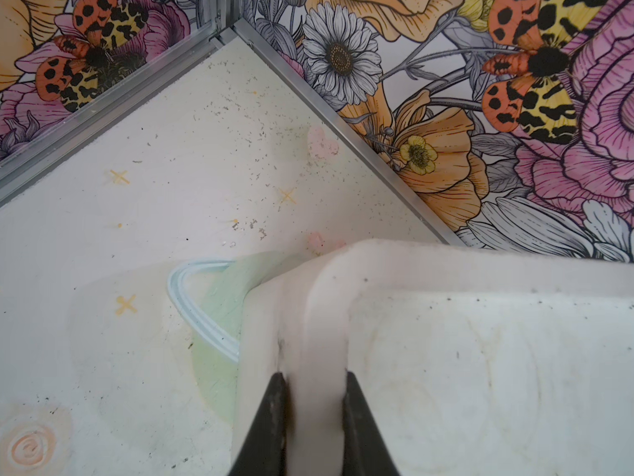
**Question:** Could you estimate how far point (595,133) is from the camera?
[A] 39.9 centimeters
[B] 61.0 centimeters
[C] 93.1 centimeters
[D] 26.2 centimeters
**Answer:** D

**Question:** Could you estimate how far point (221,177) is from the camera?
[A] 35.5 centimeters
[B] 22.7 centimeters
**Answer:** A

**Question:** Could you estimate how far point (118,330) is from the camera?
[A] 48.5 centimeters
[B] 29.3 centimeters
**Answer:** B

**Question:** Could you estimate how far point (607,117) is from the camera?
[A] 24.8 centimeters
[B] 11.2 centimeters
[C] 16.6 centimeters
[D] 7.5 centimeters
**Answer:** A

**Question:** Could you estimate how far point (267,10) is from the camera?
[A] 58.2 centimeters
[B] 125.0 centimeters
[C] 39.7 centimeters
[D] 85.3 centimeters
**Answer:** C

